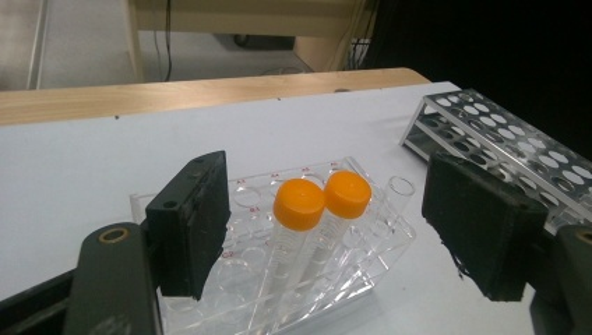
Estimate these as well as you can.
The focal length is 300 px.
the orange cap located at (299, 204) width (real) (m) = 0.02
